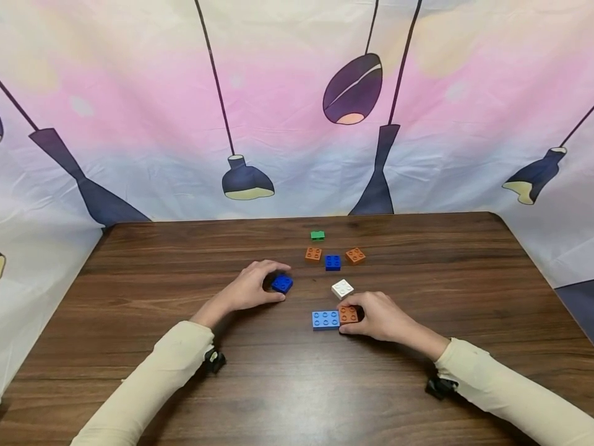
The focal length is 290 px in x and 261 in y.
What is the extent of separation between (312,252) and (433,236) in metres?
0.297

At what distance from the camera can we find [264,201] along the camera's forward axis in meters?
0.684

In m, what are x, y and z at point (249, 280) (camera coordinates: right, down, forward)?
(-0.085, 0.114, 0.525)

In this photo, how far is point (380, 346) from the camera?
0.512 metres

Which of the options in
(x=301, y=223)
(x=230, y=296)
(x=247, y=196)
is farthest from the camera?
(x=301, y=223)

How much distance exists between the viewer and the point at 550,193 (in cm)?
53.9

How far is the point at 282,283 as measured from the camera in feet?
1.931

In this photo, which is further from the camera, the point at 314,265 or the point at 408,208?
the point at 408,208

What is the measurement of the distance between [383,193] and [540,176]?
304 millimetres

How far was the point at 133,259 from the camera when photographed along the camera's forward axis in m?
0.670

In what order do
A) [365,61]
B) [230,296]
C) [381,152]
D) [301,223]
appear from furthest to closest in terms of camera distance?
[301,223] > [381,152] > [230,296] > [365,61]

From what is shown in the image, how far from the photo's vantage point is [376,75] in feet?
1.512

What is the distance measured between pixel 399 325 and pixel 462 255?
1.001 ft

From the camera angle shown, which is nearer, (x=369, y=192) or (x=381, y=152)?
(x=381, y=152)

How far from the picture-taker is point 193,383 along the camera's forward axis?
19.06 inches

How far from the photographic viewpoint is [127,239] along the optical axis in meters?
0.713

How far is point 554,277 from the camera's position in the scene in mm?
566

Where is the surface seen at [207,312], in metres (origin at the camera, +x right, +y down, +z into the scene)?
(-0.144, 0.161, 0.475)

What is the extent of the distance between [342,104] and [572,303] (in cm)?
59.7

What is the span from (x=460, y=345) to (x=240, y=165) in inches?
19.92

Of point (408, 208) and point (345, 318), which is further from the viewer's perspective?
point (408, 208)

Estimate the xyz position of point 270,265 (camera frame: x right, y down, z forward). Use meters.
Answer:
(-0.052, 0.092, 0.567)

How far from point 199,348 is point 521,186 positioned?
714 millimetres
